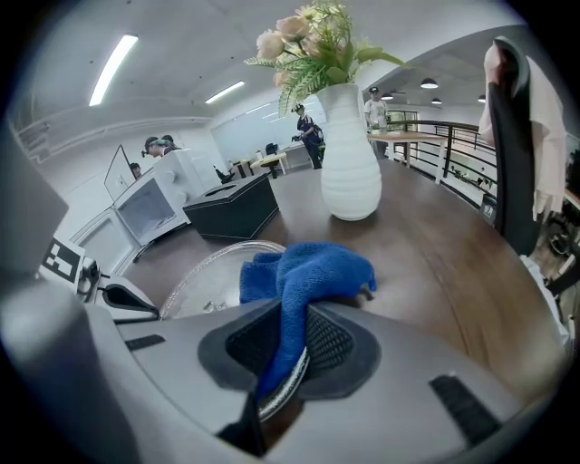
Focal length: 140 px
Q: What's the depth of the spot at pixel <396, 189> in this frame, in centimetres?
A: It's roughly 27.1 cm from the lens.
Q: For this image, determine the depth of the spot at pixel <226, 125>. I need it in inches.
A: Looks like 142.7 in.
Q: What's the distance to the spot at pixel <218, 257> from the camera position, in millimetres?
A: Roughly 235 mm.
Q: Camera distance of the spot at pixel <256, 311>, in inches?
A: Roughly 3.1 in.
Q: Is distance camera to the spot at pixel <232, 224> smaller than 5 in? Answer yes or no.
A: No
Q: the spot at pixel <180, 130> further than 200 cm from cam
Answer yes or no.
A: Yes
